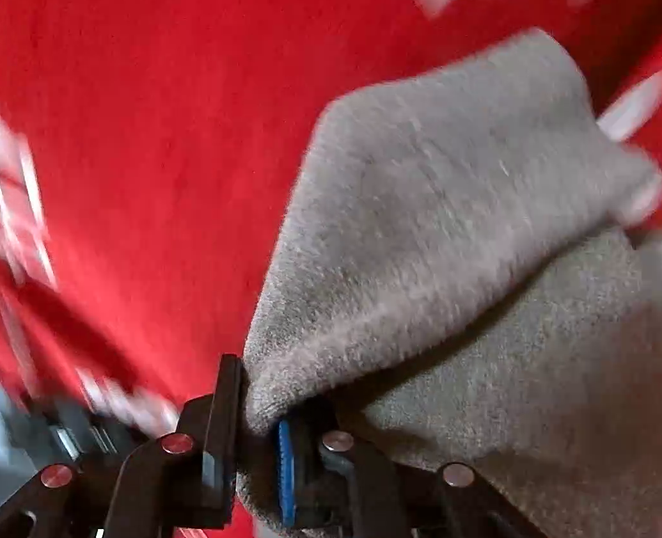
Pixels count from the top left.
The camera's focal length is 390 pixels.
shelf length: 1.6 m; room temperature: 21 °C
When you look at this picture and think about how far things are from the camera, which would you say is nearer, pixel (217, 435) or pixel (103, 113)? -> Pixel (217, 435).
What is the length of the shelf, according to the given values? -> 1.6 m
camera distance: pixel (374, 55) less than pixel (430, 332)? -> No.
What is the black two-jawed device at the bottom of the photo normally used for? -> gripping and holding things
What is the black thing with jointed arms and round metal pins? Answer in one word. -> gripper
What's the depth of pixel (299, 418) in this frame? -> About 3.6 inches.
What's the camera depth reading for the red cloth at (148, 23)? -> About 6.0 inches.
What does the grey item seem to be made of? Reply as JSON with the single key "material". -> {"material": "fabric"}
